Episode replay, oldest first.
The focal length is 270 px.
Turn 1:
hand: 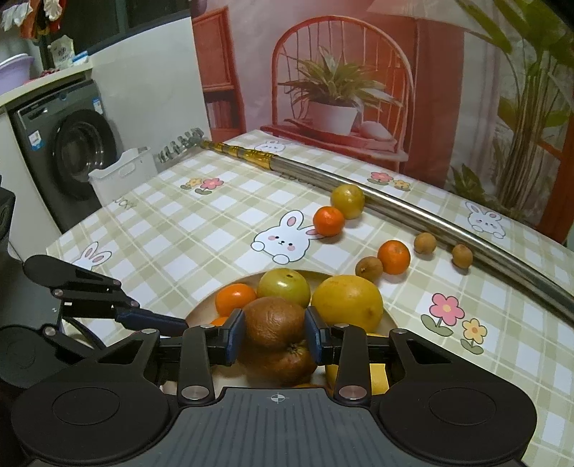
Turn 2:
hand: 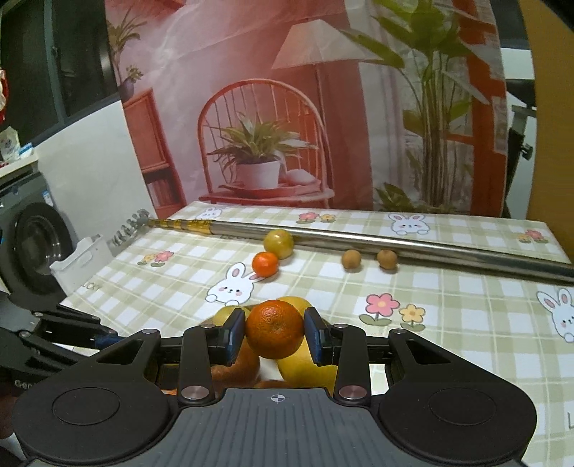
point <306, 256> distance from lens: 43.4 cm
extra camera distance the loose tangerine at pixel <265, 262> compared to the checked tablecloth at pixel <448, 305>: 11.5 cm
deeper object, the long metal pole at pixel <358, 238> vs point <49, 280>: Point <49, 280>
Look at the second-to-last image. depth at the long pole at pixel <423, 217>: 32.4 cm
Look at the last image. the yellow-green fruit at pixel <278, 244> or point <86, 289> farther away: Point <86, 289>
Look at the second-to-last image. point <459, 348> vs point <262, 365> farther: Point <459, 348>
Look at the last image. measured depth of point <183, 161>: 90.6 cm
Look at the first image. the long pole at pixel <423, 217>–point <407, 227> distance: 2.9 cm
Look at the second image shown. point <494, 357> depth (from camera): 20.3 cm
